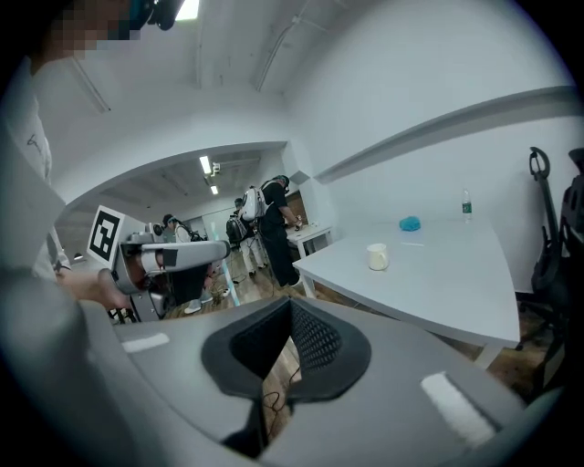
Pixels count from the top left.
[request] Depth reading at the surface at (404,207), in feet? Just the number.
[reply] 3.6
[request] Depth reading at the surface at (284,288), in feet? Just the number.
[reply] 6.5
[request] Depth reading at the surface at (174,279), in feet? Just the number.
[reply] 0.5
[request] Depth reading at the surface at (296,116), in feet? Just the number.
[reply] 5.9
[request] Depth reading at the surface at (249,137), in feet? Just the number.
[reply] 5.3
